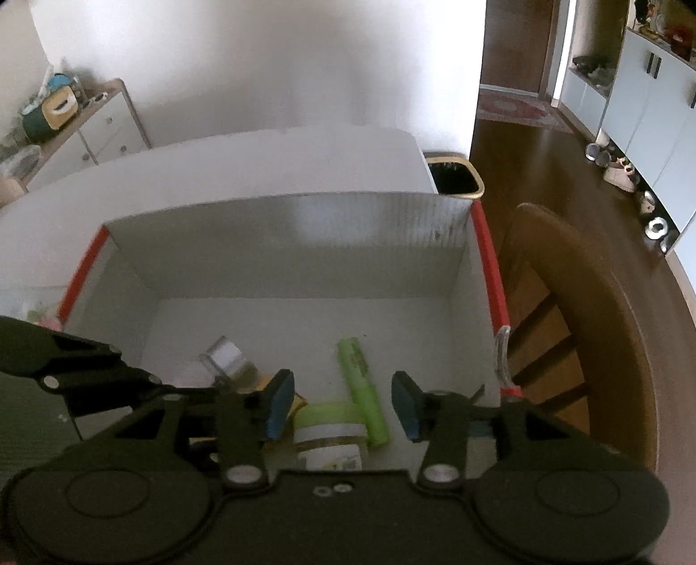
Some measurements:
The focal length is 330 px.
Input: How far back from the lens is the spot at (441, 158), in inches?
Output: I'd estimate 44.5 in.
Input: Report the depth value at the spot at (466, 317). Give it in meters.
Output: 0.204 m, roughly.
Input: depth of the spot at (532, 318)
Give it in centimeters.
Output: Approximately 34.2 cm.
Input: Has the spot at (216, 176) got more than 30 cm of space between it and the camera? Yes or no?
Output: Yes.
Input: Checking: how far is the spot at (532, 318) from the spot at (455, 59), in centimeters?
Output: About 93.7 cm, straight-line.
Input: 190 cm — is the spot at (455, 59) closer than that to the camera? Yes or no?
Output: Yes.
